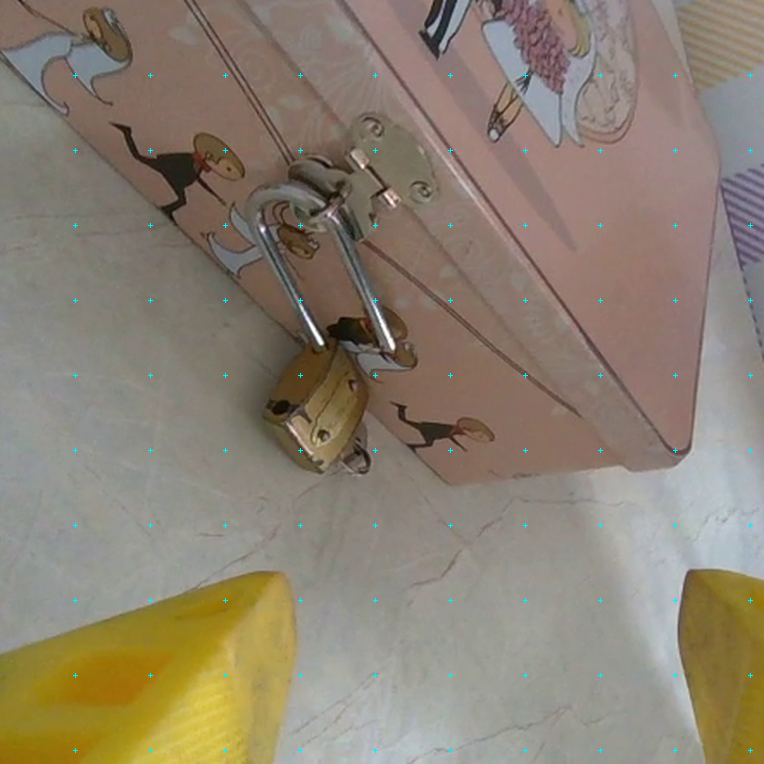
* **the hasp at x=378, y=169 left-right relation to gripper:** left
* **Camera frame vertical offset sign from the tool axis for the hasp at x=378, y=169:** up
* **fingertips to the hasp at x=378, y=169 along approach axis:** 7.5 centimetres
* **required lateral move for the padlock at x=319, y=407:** left
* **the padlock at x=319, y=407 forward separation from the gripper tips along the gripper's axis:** 9.0 centimetres
